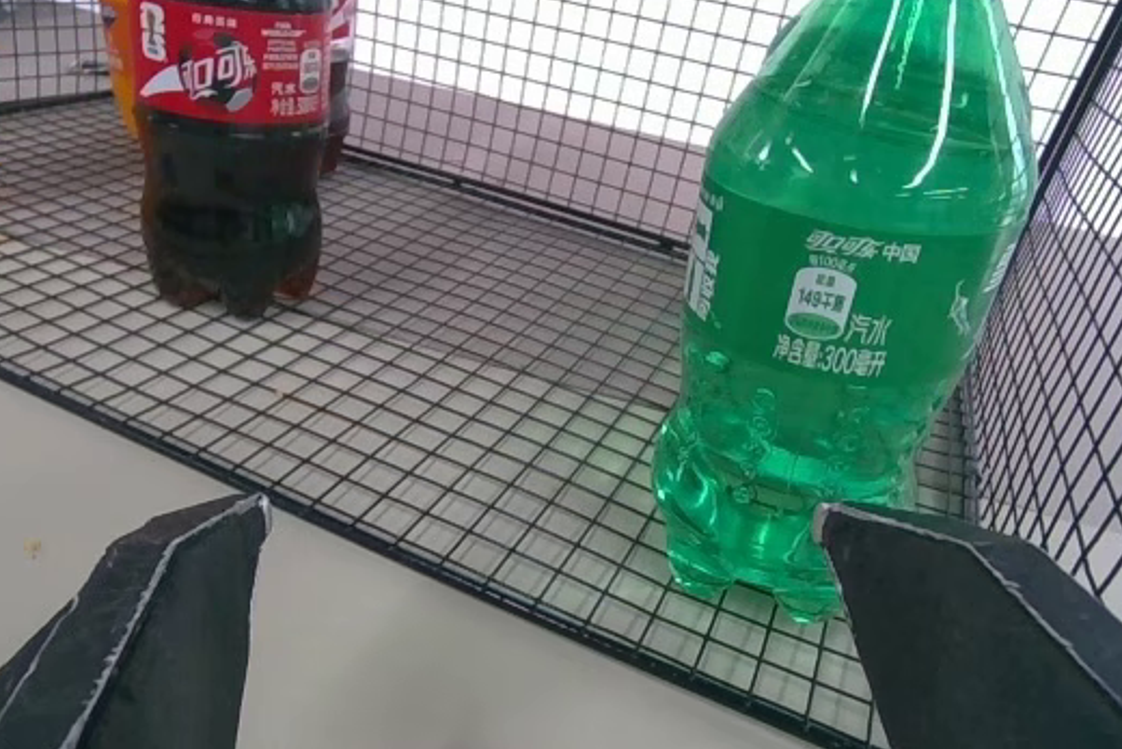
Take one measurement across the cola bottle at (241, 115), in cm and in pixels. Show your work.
Real size ≈ 5.9 cm
Edge pixels: (141, 115), (324, 115)
Size in pixels = 324 - 141 = 183 px
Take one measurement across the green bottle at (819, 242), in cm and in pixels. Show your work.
Real size ≈ 5.9 cm
Edge pixels: (696, 211), (997, 288)
Size in pixels = √((997 - 696)² + (288 - 211)²) = 311 px
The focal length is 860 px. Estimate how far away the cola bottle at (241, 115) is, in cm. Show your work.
Depth = focal length · real size / size in pixels = 860 · 5.9 / 183 = 27.7 cm
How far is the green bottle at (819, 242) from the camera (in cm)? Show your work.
Depth = focal length · real size / size in pixels = 860 · 5.9 / 311 = 16.3 cm
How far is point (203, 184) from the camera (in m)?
0.269
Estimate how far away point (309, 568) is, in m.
0.198
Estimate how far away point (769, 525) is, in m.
0.191
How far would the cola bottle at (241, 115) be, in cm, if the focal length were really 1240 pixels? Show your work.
Depth = focal length · real size / size in pixels = 1240 · 5.9 / 183 = 40.0 cm
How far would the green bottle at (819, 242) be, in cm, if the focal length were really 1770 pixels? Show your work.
Depth = focal length · real size / size in pixels = 1770 · 5.9 / 311 = 33.6 cm
